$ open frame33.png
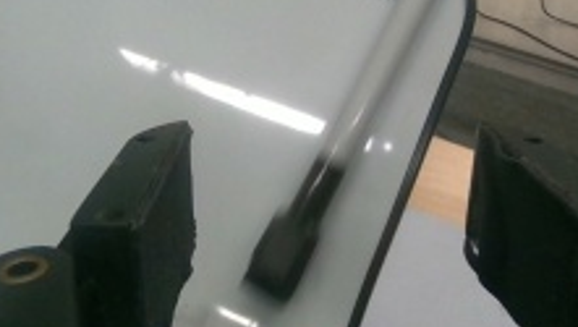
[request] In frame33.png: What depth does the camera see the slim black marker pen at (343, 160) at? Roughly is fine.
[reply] The slim black marker pen at (343, 160) sits 177 millimeters from the camera.
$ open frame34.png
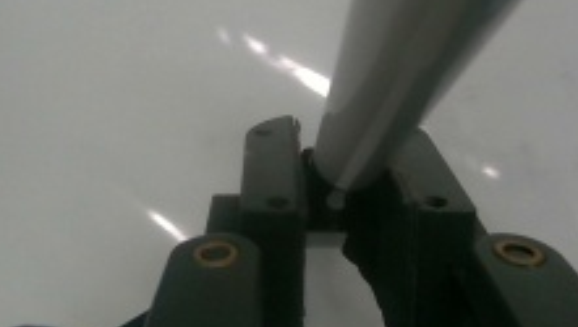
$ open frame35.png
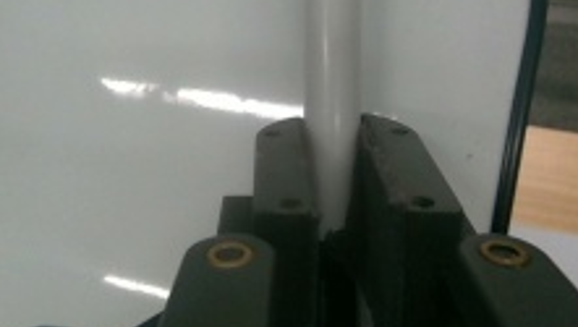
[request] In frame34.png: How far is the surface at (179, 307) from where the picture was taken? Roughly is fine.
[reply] The distance from the camera to the surface at (179, 307) is 64 millimeters.
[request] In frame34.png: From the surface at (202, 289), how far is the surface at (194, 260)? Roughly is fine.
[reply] The straight-line distance between the surface at (202, 289) and the surface at (194, 260) is 6 millimeters.
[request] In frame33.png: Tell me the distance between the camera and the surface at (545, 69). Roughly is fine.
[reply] The estimated depth of the surface at (545, 69) from the camera is 1632 millimeters.
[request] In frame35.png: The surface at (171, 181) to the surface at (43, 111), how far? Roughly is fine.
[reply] A straight line from the surface at (171, 181) to the surface at (43, 111) would be 36 millimeters long.
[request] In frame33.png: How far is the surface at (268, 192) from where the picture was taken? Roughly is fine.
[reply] The distance between the lens and the surface at (268, 192) is 184 millimeters.
